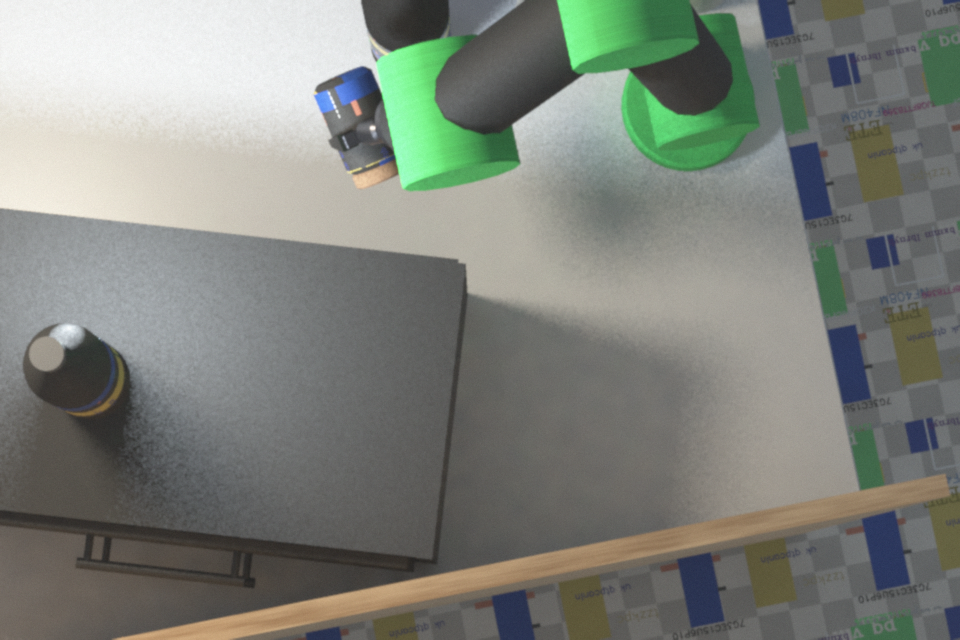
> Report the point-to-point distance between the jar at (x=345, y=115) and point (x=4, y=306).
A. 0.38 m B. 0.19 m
A. 0.38 m
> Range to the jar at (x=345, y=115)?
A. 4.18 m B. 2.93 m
B. 2.93 m
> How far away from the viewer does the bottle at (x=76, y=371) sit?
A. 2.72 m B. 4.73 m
A. 2.72 m
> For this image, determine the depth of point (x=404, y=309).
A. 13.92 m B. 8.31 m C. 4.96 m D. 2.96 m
D. 2.96 m
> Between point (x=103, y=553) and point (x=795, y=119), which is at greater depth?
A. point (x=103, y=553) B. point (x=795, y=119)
B. point (x=795, y=119)
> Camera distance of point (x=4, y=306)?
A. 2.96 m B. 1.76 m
A. 2.96 m
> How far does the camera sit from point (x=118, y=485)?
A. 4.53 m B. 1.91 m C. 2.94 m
C. 2.94 m
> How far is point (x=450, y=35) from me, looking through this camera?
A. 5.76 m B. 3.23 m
B. 3.23 m
